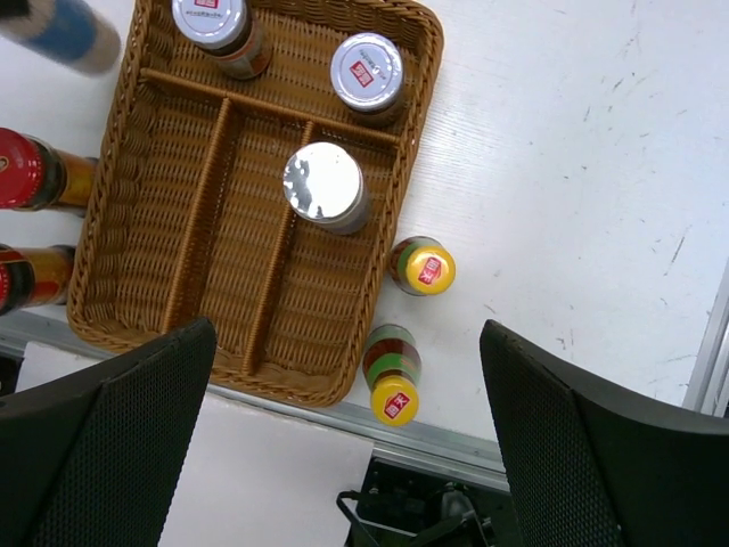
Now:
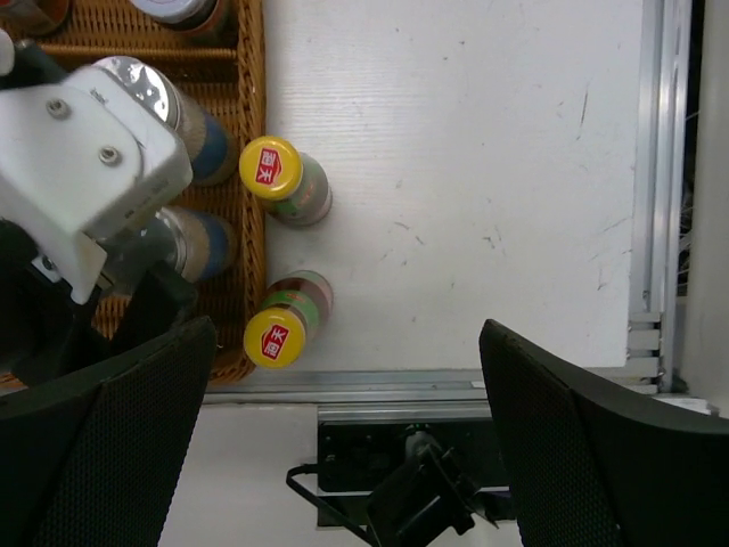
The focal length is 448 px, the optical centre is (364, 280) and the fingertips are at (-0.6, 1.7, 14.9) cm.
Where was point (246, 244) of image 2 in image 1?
[363, 296]
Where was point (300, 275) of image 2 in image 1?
[397, 332]
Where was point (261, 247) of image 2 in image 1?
[373, 302]
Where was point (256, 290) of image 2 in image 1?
[361, 336]
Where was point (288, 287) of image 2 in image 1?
[396, 349]
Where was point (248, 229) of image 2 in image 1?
[369, 285]
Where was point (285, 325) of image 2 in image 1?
[406, 394]
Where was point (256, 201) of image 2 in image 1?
[384, 264]
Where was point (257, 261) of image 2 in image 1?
[368, 312]
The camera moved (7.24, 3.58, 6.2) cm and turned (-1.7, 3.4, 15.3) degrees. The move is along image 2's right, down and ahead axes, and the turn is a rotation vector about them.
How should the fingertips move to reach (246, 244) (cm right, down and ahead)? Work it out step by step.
Match in image 1: (363, 296)
Lens distortion: small
With the camera's turn undone = (363, 296) rotated by (1.7, -3.4, -15.3) degrees = (339, 286)
Parallax in x = 339 − 246 = 93 px
Pixels from centre = 339 − 364 = -25 px
Depth = (focal length × move right − pixels from centre × move ahead) / parallax = (448 × 7.24 − (-25) × 6.2) / 93 = (3243.52 − (-155)) / 93 = 3398.52 / 93 = 36.5 cm
Right of the camera = (x − centre x) × depth / focal length = (246 − 364) × 36.5 / 448 = -9.6 cm
Down from the camera = (y − centre y) × depth / focal length = (244 − 280) × 36.5 / 448 = -2.9 cm
From the fingertips = (right, down, depth) − fingertips = (-9.6, -2.9, 36.5) − (-0.6, 1.7, 14.9) = (-9.0, -4.6, 21.6) cm
Between the fingers? no
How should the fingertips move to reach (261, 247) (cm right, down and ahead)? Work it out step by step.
Match in image 1: (373, 302)
Lens distortion: small
With the camera's turn undone = (373, 302) rotated by (1.7, -3.4, -15.3) degrees = (350, 289)
Parallax in x = 350 − 261 = 89 px
Pixels from centre = 350 − 364 = -14 px
Depth = (focal length × move right − pixels from centre × move ahead) / parallax = (448 × 7.24 − (-14) × 6.2) / 89 = (3243.52 − (-86.8)) / 89 = 3330.32 / 89 = 37.4 cm
Right of the camera = (x − centre x) × depth / focal length = (261 − 364) × 37.4 / 448 = -8.6 cm
Down from the camera = (y − centre y) × depth / focal length = (247 − 280) × 37.4 / 448 = -2.8 cm
From the fingertips = (right, down, depth) − fingertips = (-8.6, -2.8, 37.4) − (-0.6, 1.7, 14.9) = (-8.0, -4.5, 22.5) cm
Between the fingers? no
